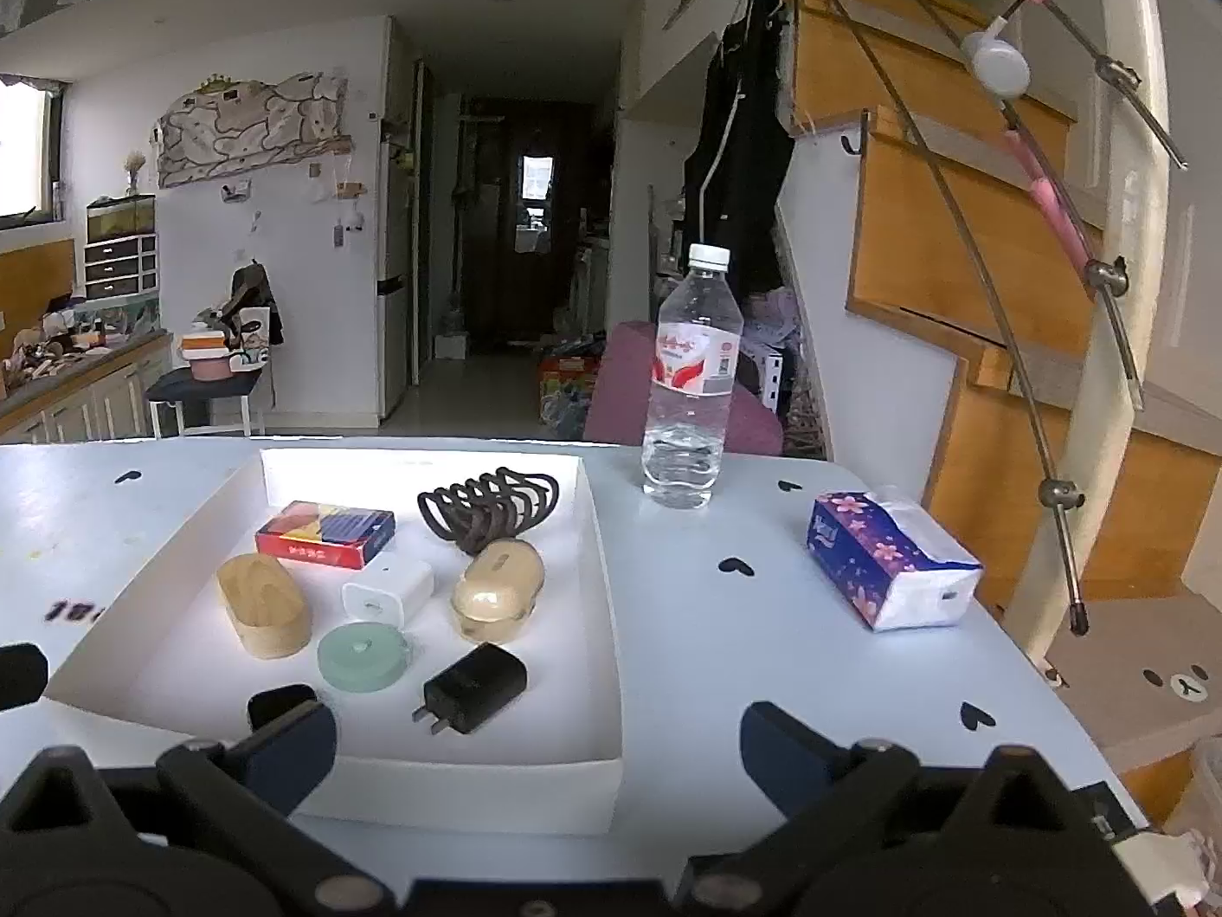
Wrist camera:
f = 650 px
<question>If the picture stays fixed, which way must the frame move to put the tissue pack at (890, 558) in the centre, left or right?</question>
<answer>right</answer>
<question>If a box is put right beside the pale green disc at (363, 658) on its right-hand side in the picture, is it horizontally closer to the tissue pack at (890, 558) than the pale green disc at (363, 658) is?</question>
<answer>yes</answer>
<question>Is the black plug adapter at (476, 686) less likely than the tissue pack at (890, 558) to fit entirely within the robot hand?</question>
<answer>no</answer>
